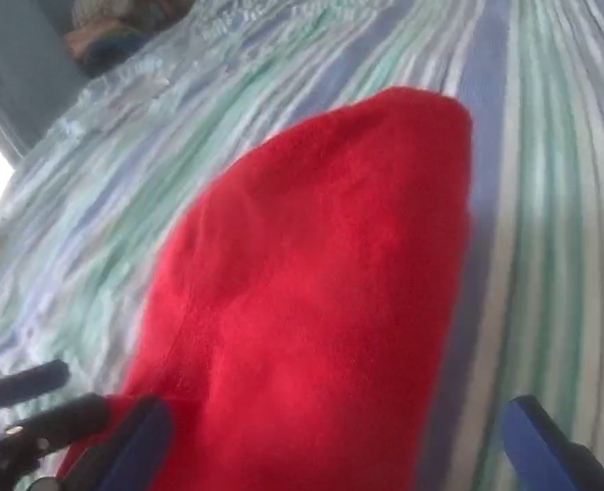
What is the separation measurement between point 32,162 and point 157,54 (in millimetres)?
478

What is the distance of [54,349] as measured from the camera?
381 mm

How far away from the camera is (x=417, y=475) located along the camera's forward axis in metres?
0.187

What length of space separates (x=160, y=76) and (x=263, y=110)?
0.568 meters

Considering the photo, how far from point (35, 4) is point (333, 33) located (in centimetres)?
170.7

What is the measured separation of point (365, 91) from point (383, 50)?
0.126 metres

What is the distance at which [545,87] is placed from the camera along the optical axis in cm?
33.7

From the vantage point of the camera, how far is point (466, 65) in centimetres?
42.0

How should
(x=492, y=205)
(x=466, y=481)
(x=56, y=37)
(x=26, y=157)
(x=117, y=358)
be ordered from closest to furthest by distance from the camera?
1. (x=466, y=481)
2. (x=492, y=205)
3. (x=117, y=358)
4. (x=26, y=157)
5. (x=56, y=37)

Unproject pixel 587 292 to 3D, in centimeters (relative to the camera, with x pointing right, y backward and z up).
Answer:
(16.8, -20.6, -2.5)

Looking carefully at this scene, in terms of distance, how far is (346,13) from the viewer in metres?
0.742

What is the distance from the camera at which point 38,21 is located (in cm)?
147.9

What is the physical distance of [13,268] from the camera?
57.7cm

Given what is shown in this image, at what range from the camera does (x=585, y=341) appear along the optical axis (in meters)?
0.190

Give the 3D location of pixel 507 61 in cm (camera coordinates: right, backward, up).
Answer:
(22.3, -39.7, 21.1)

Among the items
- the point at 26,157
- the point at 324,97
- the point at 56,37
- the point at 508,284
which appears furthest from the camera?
the point at 56,37

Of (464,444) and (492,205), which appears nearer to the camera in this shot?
(464,444)

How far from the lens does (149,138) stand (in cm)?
64.4

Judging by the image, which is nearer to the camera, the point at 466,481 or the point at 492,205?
the point at 466,481

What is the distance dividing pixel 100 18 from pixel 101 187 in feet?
5.603

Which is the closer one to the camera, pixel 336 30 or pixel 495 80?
pixel 495 80

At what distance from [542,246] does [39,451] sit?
354 millimetres

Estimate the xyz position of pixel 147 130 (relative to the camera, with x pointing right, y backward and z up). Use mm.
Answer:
(-272, -685, 205)
